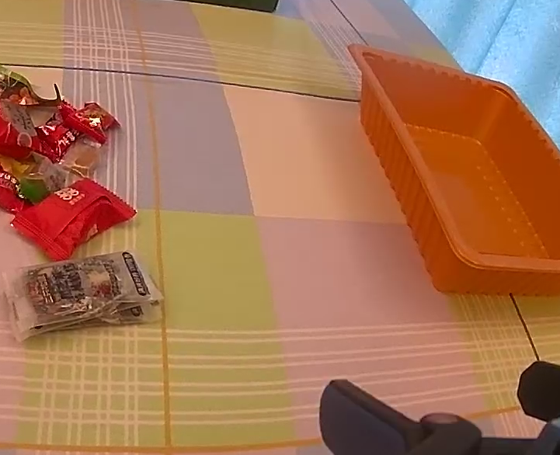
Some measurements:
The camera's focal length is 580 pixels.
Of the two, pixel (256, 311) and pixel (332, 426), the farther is pixel (256, 311).
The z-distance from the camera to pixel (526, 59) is 1.08 m.
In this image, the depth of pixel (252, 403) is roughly 0.32 m.
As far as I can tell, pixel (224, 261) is 0.39 m from the camera.
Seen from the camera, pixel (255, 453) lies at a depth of 0.30 m.
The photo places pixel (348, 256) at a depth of 0.43 m.
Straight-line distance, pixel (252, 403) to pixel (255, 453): 0.03 m.
